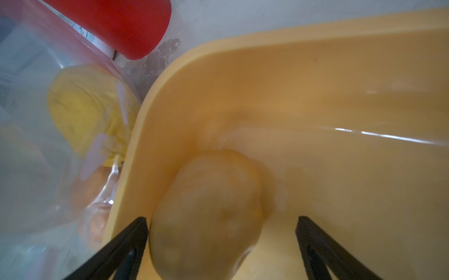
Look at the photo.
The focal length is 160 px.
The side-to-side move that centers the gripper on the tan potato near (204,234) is 1.0 cm left.
